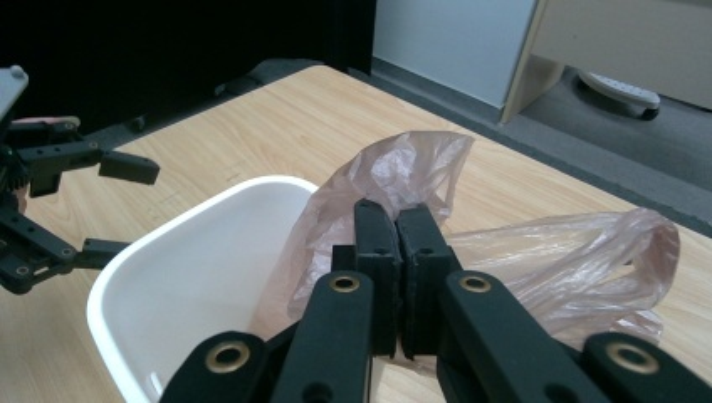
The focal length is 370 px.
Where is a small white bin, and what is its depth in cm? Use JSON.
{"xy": [177, 289], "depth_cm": 20.2}
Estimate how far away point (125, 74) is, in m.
1.252
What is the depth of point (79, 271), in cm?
35.5
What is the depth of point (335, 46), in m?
1.623
